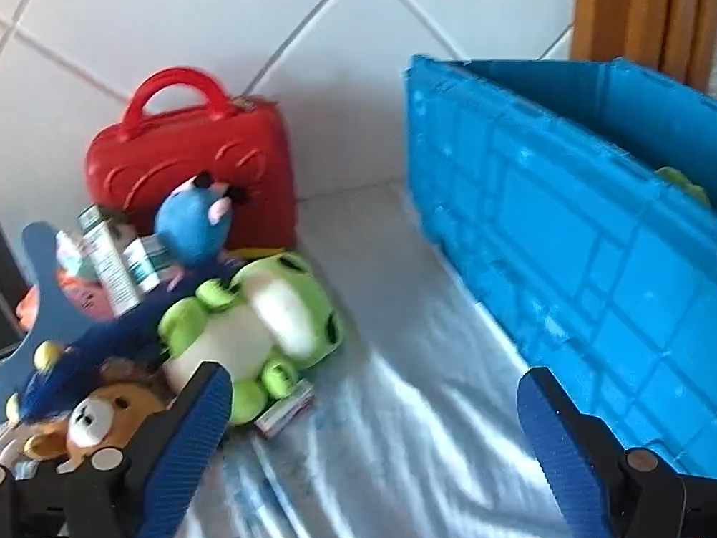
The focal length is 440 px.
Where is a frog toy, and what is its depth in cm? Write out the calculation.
Position in the image: (266, 325)
Edges: (208, 280), (288, 396)
Apparent size = sqrt((288 - 208)**2 + (396 - 280)**2) = 141 px
True size ~ 14.0 cm
Distance = focal length * true size / apparent size = 440 * 14.0 / 141 = 43.7 cm
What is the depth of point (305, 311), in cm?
45.7
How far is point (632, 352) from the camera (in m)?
0.27
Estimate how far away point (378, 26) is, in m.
0.69
